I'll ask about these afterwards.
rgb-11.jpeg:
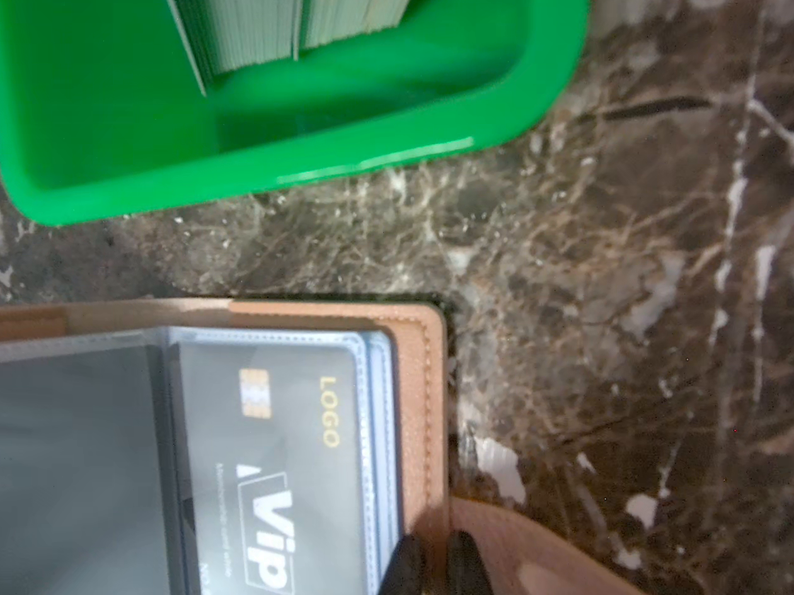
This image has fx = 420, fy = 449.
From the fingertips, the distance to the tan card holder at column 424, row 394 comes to 3.5 centimetres.
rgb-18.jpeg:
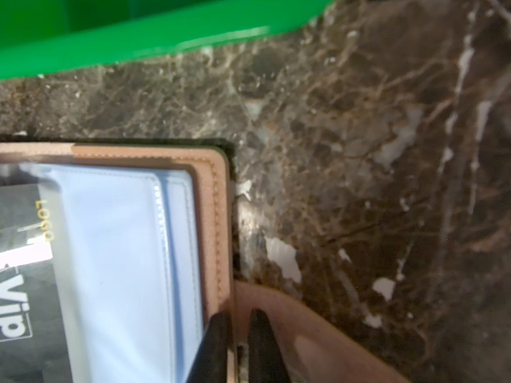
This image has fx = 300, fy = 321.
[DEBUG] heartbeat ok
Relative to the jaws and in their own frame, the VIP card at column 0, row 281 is 8.5 centimetres left, 0.2 centimetres up and 1.6 centimetres forward.
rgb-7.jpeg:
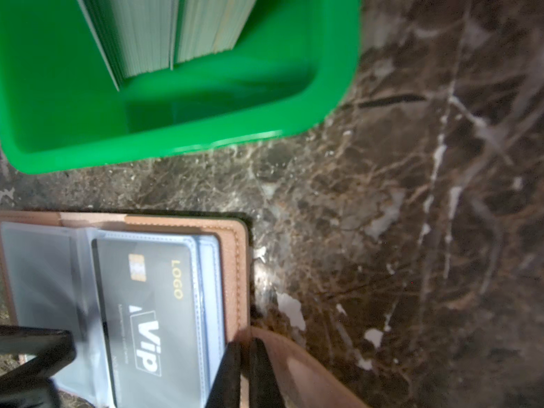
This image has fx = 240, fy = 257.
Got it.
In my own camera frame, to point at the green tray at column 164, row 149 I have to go up.
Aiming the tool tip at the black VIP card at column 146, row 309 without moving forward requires 4.1 centimetres left and 0.8 centimetres up.
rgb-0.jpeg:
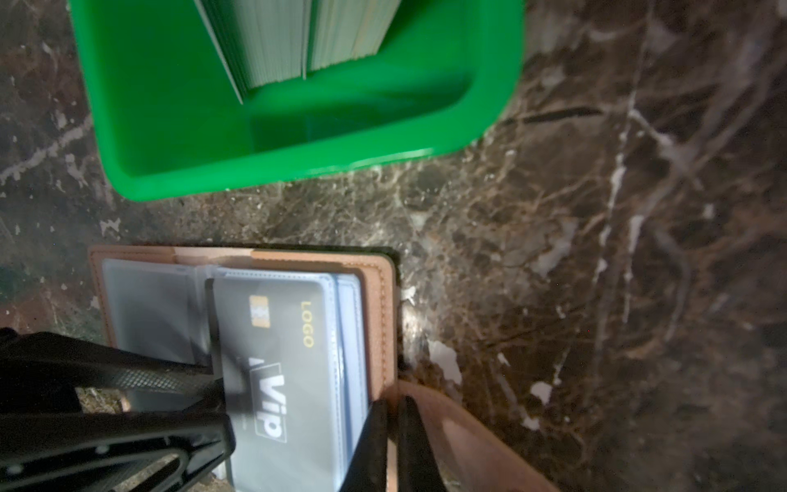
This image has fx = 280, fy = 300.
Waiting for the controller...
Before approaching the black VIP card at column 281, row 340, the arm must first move 3.8 centimetres left and 1.8 centimetres up.
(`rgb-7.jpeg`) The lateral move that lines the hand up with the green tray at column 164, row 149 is 1.6 centimetres left.
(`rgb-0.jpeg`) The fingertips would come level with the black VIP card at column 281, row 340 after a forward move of 1.4 centimetres.
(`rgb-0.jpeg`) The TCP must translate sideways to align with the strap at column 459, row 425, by 2.3 centimetres right.
